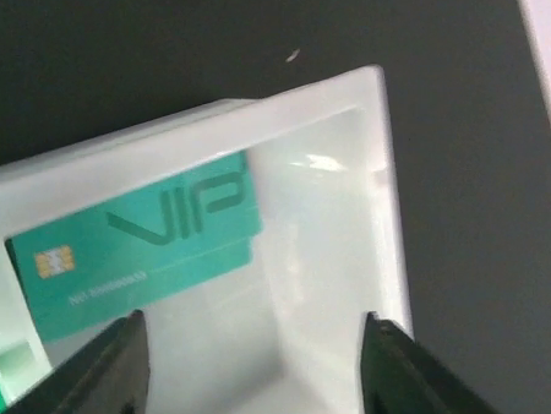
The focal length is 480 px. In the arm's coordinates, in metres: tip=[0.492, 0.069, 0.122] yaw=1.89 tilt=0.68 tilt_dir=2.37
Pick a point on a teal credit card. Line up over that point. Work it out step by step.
Teal credit card: pixel (124, 252)
Where the gripper would land: (107, 239)
Error right in the picture ~ 0.005 m
Error up in the picture ~ -0.006 m
Picture right, in the arm's axes = (cos(yaw), sin(yaw)) = (cos(1.89), sin(1.89)) = (-0.314, 0.949)
Picture up, in the arm's axes = (-sin(yaw), cos(yaw)) = (-0.949, -0.314)
Move = error right * picture right + error up * picture up = 0.005 * (-0.314, 0.949) + (-0.006) * (-0.949, -0.314) = (0.004, 0.007) m
Target = tip + move = (0.492, 0.069) + (0.004, 0.007) = (0.496, 0.076) m
Distance to move = sqrt(0.004**2 + 0.007**2) = 0.008 m
Lined up before the move (within 0.02 m)? 0.008 < 0.02, so yes
